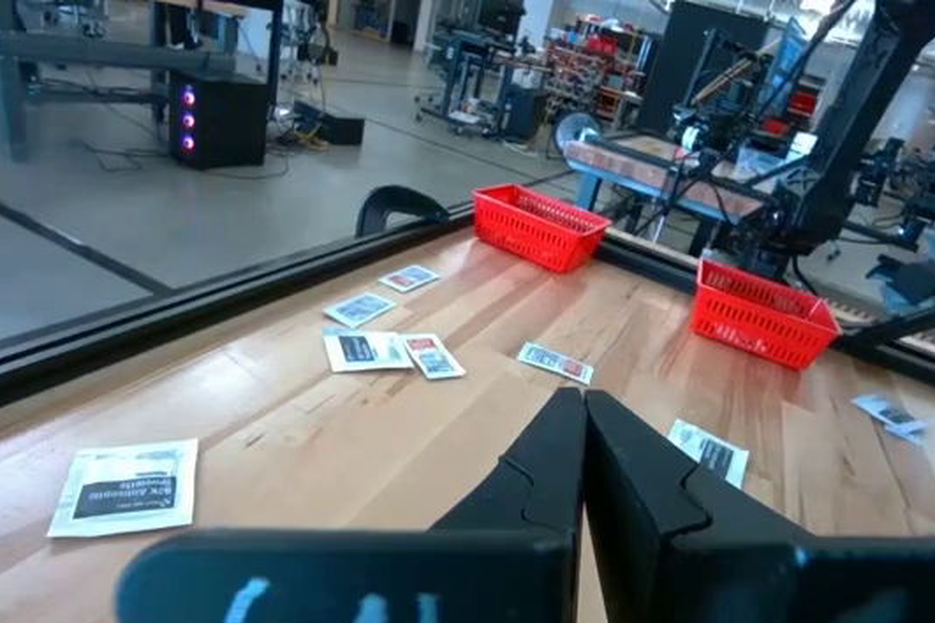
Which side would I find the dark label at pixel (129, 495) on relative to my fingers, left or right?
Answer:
left
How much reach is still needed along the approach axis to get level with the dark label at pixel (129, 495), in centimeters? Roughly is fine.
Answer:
12 cm
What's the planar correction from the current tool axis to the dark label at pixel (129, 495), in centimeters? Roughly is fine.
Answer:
20 cm left, 11 cm down
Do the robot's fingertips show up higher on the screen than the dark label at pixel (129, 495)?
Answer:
yes
